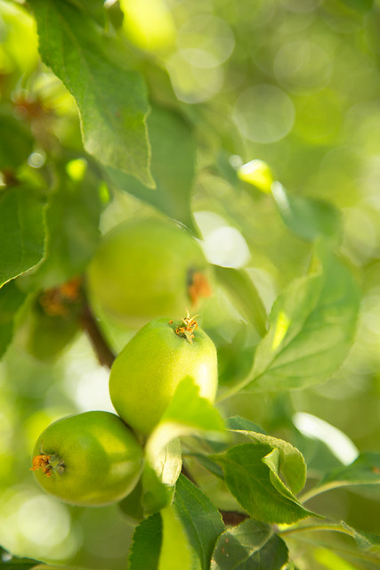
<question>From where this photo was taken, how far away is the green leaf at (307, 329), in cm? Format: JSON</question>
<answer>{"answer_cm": 23.6}</answer>
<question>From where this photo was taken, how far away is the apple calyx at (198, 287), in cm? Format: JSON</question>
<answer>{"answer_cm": 26.9}</answer>
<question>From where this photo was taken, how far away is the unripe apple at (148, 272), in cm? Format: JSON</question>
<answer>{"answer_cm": 26.3}</answer>
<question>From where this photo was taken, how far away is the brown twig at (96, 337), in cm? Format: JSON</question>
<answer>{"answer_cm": 27.1}</answer>
